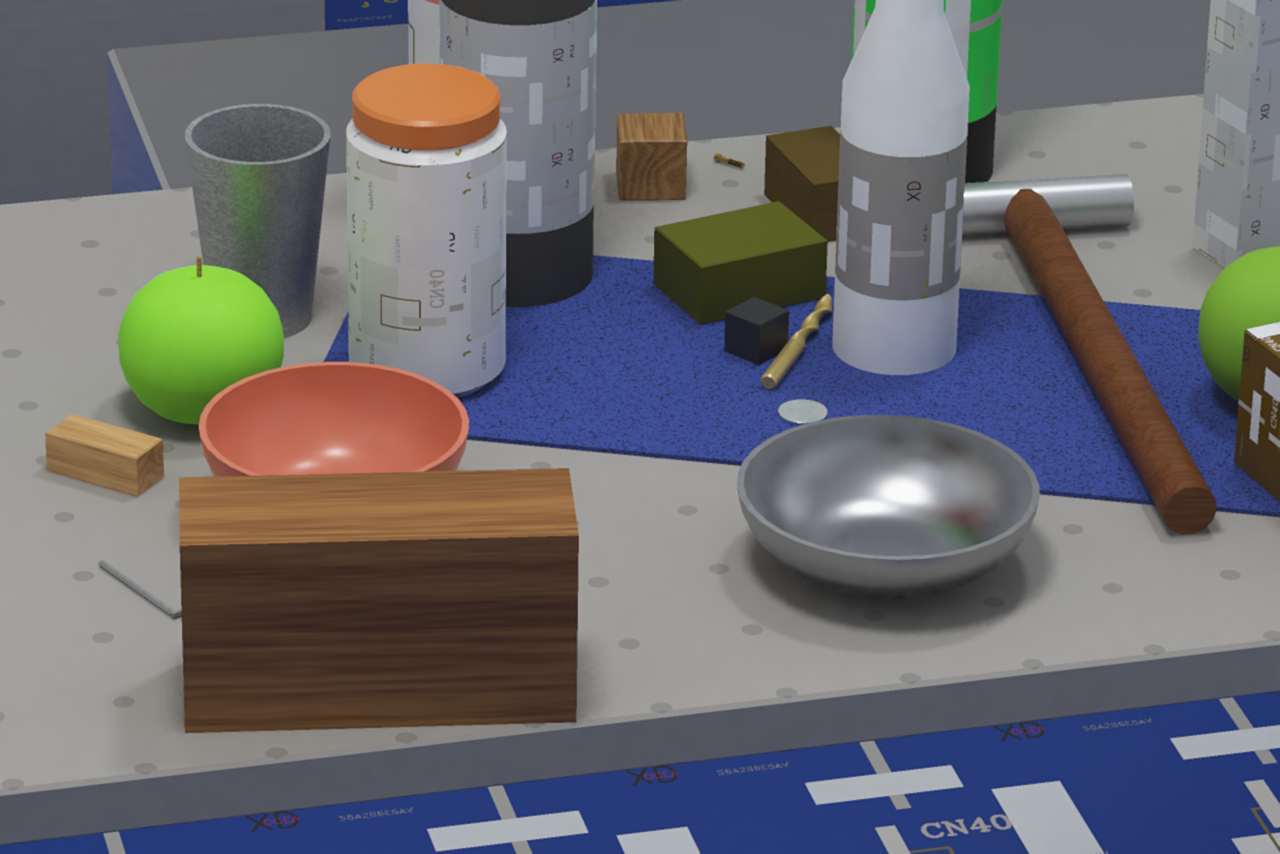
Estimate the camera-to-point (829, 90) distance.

About 3.78 m.

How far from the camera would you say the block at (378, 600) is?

About 2.16 m.

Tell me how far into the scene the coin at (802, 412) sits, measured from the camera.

About 2.44 m.

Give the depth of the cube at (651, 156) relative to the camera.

About 2.64 m.

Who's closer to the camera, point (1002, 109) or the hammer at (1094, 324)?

The hammer at (1094, 324).

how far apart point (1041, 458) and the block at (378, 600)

About 0.39 m.

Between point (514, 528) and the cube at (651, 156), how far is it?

About 0.52 m.

